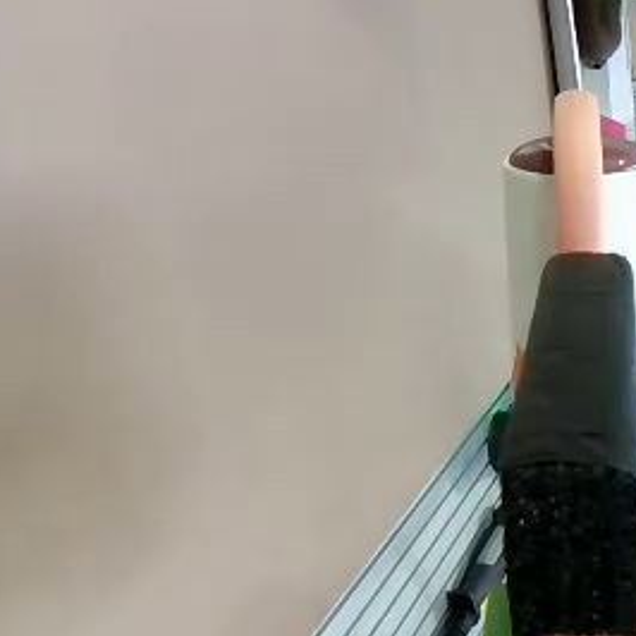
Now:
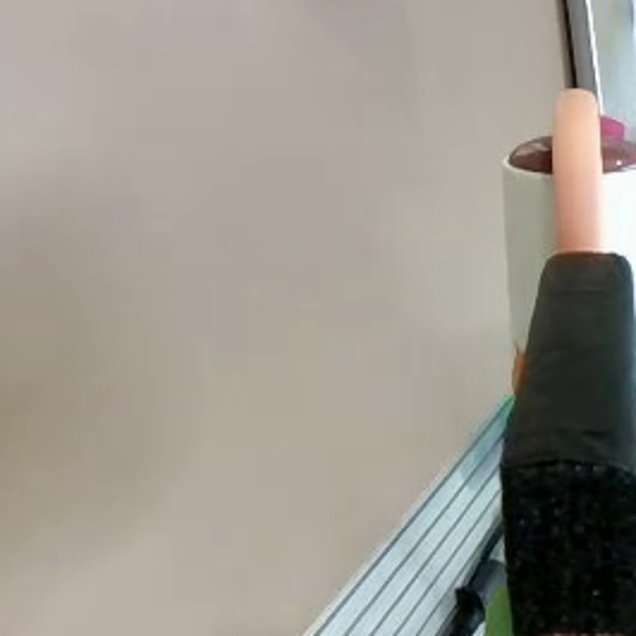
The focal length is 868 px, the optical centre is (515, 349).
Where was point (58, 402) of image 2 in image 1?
[113, 352]
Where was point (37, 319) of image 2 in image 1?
[95, 266]
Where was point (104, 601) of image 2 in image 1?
[151, 561]
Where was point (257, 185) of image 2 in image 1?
[290, 158]
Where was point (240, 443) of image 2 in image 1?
[275, 410]
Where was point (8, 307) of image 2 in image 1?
[69, 251]
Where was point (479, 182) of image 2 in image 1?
[477, 177]
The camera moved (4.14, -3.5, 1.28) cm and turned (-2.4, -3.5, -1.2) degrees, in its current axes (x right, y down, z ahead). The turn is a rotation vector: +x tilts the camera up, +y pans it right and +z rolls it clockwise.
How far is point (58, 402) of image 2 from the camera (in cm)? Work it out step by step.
Match in image 1: (113, 352)
Lens distortion: too large to triangulate
Depth by eye ~ 29.9 cm
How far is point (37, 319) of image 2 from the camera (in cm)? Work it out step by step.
Match in image 1: (95, 266)
Lens distortion: too large to triangulate
Depth by eye ~ 28.8 cm
